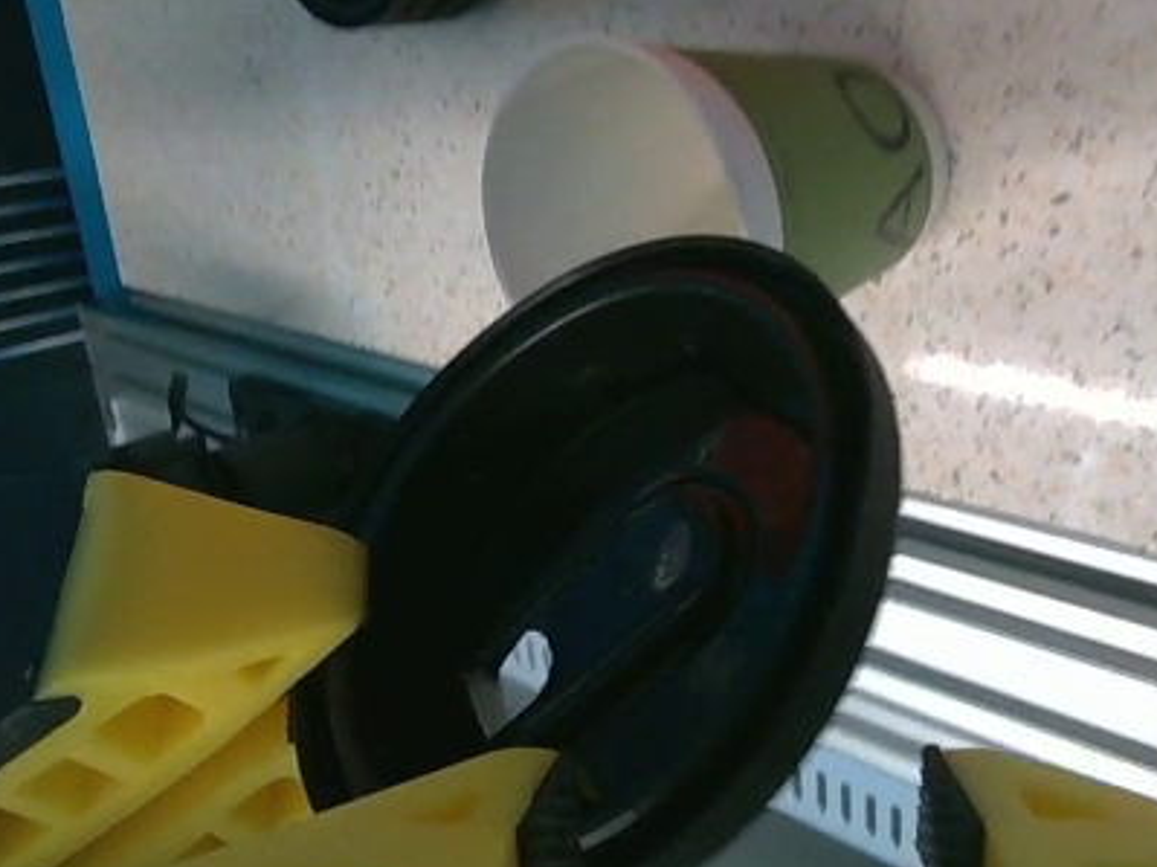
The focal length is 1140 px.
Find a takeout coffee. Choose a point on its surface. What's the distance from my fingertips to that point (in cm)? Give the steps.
Where the fingertips would meet: at (746, 801), depth ≈ 9.3 cm
Takeout coffee: at (798, 192), depth ≈ 25.6 cm
Forward = object depth − fingertip depth = 25.6 − 9.3 = 16.3 cm
Right of the fingertips ≈ 1.4 cm
Down from the fingertips ≈ -7.7 cm
Straight-line distance = √(forward² + right² + down²) = √(16.3² + 1.4² + (-7.7)²) = 18.1 cm
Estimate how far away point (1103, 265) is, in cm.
30.5
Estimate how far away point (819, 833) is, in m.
0.44
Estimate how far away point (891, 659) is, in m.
0.39
